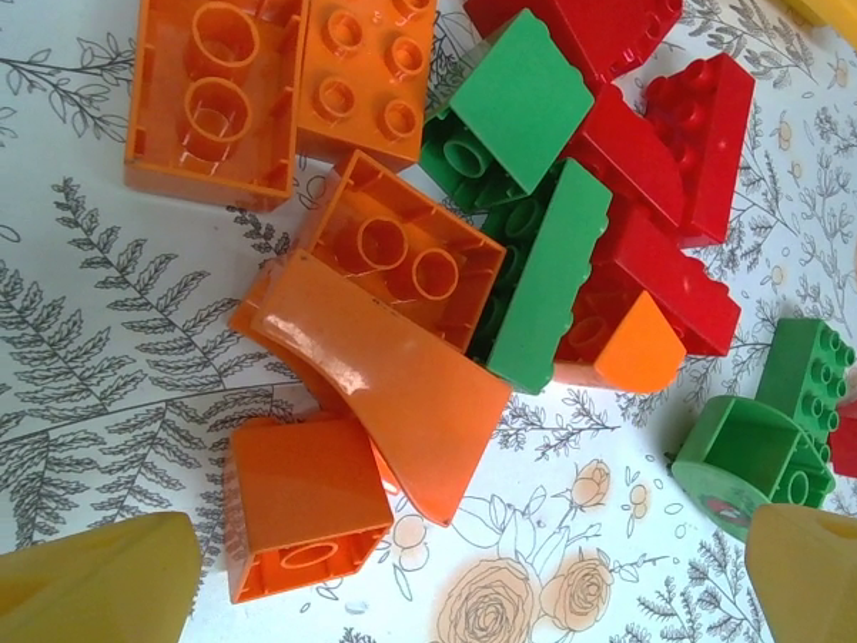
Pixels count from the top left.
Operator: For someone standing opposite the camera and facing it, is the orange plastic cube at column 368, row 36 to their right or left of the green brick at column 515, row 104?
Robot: right
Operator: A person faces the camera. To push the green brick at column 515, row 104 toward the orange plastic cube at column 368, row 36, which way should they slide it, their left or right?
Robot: right
